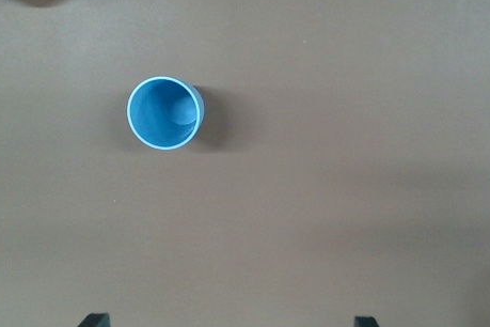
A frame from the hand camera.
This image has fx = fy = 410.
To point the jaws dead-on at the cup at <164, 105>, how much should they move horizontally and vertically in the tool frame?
Just 11 centimeters left and 11 centimeters up.

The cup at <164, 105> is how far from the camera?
The cup at <164, 105> sits about 54 centimeters away.

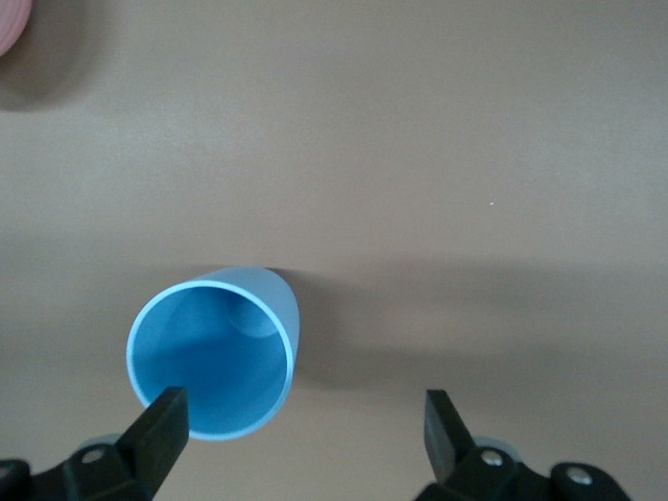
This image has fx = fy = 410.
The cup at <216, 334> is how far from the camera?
The cup at <216, 334> sits about 28 centimeters away.

